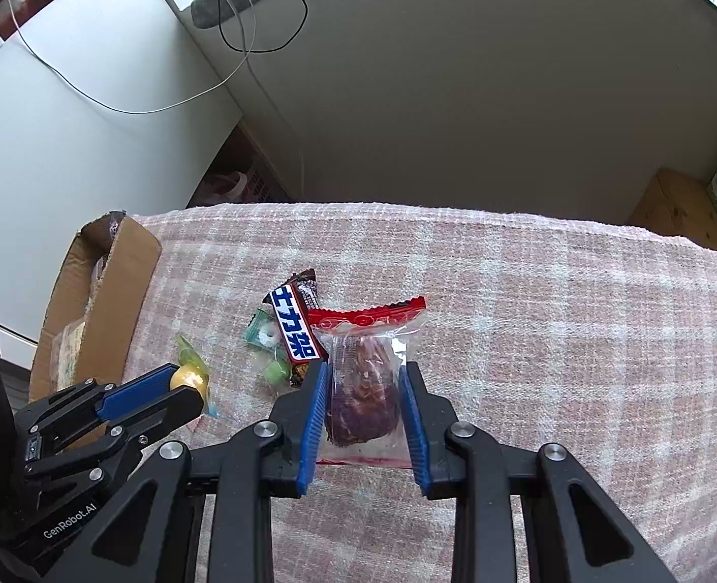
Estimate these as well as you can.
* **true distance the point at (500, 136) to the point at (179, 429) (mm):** 653
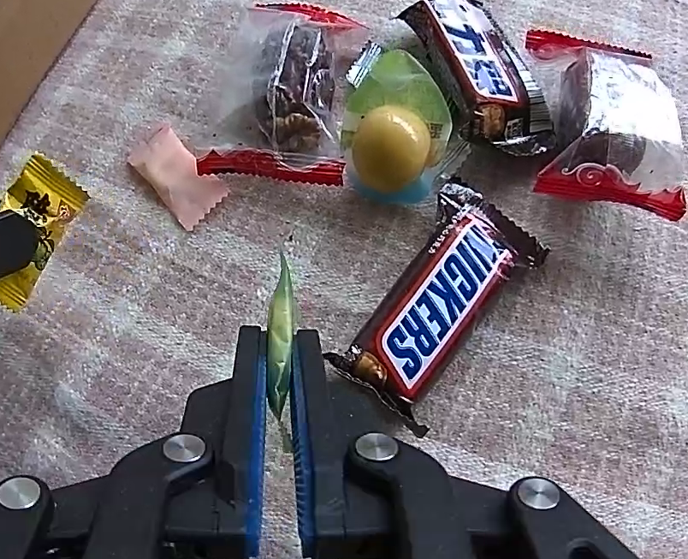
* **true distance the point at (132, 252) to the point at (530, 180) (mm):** 149
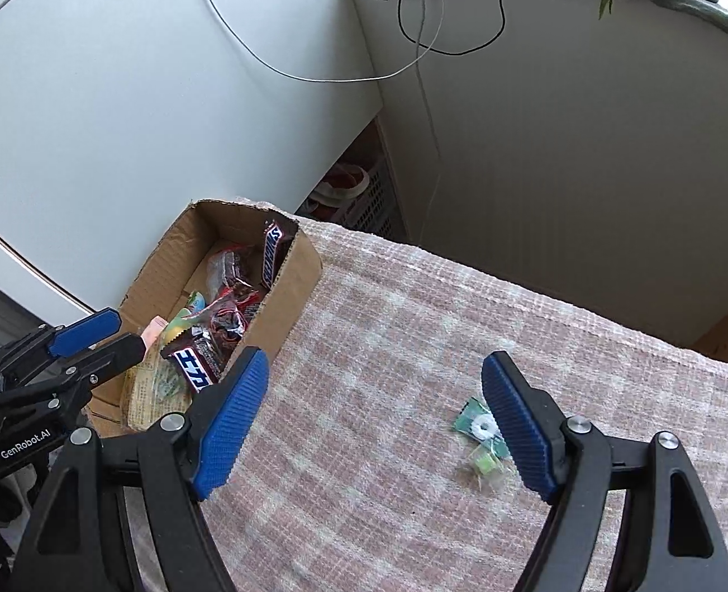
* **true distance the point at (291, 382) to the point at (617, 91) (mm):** 560
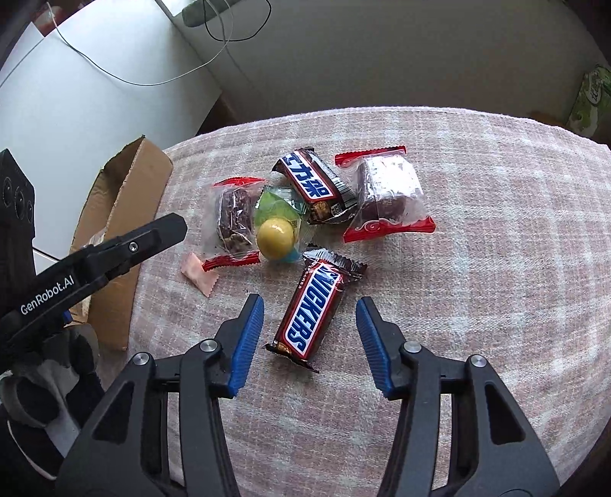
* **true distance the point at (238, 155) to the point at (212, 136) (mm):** 69
